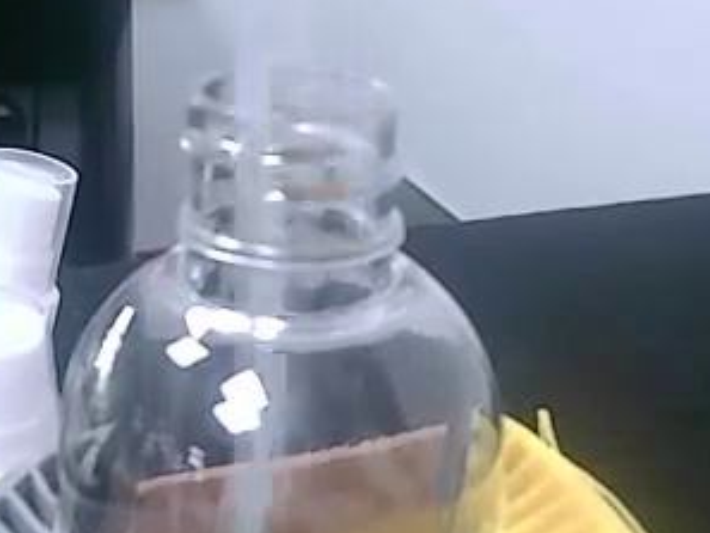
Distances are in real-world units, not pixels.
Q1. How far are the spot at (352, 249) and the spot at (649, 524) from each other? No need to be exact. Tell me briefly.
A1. Around 12 inches.

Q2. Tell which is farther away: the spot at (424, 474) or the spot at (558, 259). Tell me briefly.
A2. The more distant is the spot at (558, 259).

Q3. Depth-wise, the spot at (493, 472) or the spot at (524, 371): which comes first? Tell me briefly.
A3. Going with the spot at (493, 472).

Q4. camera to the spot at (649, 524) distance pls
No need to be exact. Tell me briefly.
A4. I'd say 15 inches.

